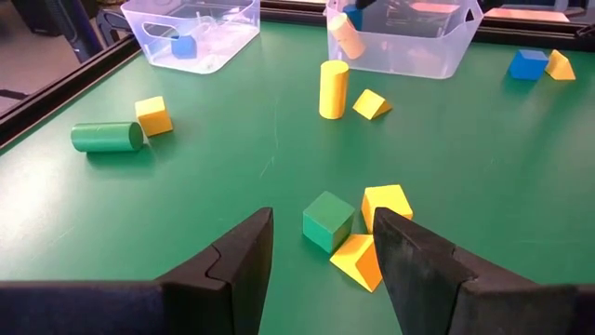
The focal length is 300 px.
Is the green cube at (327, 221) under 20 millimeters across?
no

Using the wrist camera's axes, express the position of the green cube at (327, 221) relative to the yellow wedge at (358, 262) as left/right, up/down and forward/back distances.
left 21 millimeters, then up 28 millimeters, then forward 10 millimeters

